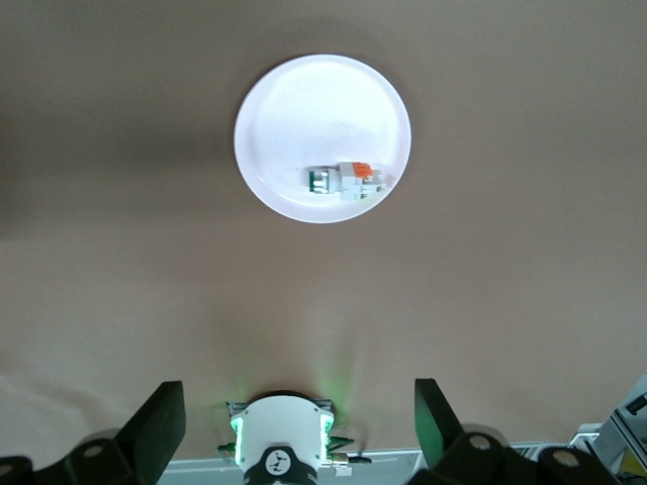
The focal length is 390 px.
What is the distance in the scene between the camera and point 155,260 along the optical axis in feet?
1.65

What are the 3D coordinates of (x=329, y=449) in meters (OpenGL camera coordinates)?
(0.007, -0.398, -0.755)

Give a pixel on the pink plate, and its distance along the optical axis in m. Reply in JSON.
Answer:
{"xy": [292, 111], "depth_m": 0.400}

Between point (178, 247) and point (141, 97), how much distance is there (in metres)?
0.18

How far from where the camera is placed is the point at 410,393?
71.0 centimetres

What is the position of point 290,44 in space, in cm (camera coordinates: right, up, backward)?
(-3.3, 18.8, -36.8)

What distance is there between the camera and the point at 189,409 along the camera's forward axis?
70.3cm

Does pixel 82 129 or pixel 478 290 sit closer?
pixel 82 129

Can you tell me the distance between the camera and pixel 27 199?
0.44 meters

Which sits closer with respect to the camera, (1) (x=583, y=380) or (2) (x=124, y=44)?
(2) (x=124, y=44)

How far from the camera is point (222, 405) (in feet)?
2.30

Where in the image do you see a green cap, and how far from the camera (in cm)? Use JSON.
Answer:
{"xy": [318, 181], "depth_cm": 42.1}

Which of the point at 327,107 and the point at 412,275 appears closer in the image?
the point at 327,107

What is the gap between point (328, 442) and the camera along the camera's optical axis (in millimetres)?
737

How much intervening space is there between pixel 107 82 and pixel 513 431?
0.93 meters

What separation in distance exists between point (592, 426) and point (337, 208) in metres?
0.79

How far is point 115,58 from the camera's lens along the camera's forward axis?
1.197 feet

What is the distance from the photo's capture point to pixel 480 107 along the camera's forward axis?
41.2cm

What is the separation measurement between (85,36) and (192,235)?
0.23m
